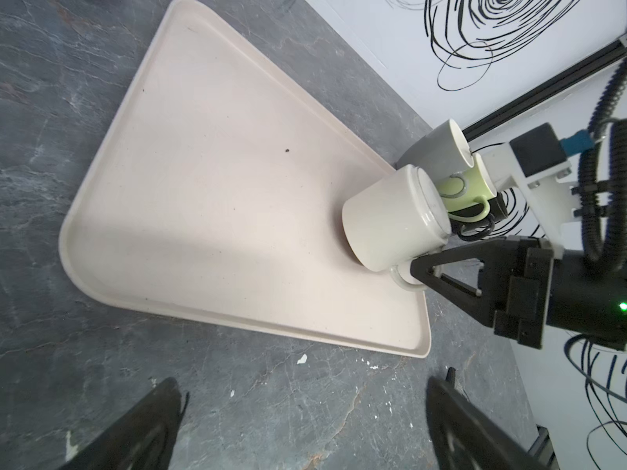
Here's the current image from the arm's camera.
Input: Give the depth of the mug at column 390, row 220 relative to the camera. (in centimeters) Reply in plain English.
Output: The mug at column 390, row 220 sits about 24.9 centimetres away.
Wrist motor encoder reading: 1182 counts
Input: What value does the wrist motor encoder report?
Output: The wrist motor encoder reports 1182 counts.
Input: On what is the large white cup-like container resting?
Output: The white container is resting on a pale, rectangular tray.
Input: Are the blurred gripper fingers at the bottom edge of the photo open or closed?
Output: They are open.
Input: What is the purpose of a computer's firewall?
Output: A firewall monitors and filters network traffic in order to block unauthorised access.
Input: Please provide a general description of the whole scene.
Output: A pale tray lies on a dark grey, marbled surface, with a white cup-like container near one end of it. A black robotic gripper reaches in from the right towards the container, and a green mug and a grey cup stand behind it. The white background is decorated with black scribbled lines, and two dark, blurred gripper fingers are visible at the bottom.
